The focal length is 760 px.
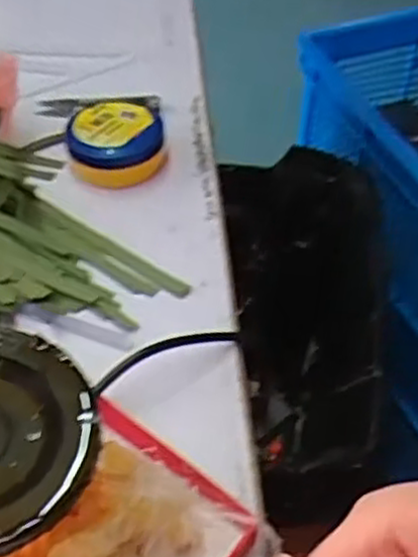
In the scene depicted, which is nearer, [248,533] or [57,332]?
[248,533]

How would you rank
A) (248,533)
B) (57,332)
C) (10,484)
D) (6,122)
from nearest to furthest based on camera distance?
(10,484) → (248,533) → (57,332) → (6,122)

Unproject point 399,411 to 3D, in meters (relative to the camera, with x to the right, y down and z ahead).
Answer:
(0.255, 0.181, 1.049)

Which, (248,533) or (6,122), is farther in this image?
(6,122)

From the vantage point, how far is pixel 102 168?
55.2 centimetres

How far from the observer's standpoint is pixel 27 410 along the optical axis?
1.048 feet

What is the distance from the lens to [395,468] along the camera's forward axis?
1.036 meters

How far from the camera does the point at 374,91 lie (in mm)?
1322

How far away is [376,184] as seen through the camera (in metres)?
1.040

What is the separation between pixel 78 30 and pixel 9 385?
659 mm

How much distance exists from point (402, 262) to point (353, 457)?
358mm

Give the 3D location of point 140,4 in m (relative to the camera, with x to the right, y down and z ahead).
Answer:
(-0.076, -0.289, 0.847)

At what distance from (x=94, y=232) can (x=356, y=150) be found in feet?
2.081

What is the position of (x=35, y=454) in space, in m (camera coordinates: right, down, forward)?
(-0.072, 0.073, 0.304)

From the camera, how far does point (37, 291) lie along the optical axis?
0.474 m

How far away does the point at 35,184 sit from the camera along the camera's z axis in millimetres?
568

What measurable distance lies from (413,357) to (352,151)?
0.288 metres

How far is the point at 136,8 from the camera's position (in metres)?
0.851

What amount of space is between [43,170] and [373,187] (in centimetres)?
57.1

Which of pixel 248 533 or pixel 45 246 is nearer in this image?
pixel 248 533

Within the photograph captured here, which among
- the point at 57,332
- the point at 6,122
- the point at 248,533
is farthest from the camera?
the point at 6,122

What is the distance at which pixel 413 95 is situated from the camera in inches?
53.76

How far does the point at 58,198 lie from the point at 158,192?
72mm
